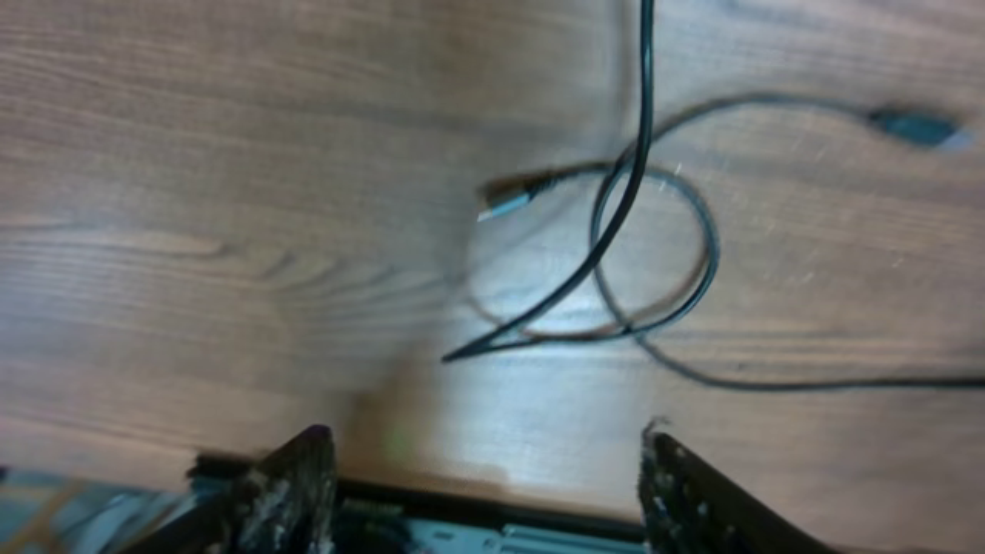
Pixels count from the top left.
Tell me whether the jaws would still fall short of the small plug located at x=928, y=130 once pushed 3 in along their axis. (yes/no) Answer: Yes
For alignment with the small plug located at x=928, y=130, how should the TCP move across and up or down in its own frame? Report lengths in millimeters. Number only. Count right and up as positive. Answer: +196, +34
